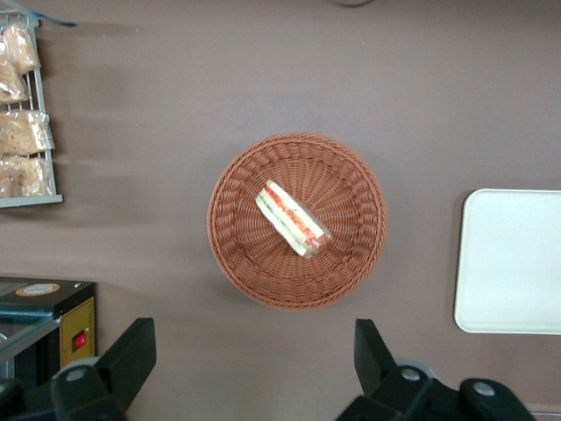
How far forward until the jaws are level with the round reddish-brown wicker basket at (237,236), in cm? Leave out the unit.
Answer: 43.2
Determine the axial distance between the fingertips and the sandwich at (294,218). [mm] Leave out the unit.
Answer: 347
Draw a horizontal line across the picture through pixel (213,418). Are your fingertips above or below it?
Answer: above
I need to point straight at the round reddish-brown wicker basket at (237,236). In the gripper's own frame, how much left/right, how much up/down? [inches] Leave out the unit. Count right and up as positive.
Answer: -2.5, -2.2
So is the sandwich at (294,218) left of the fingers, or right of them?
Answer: right
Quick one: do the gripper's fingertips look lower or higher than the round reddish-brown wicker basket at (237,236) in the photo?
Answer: lower
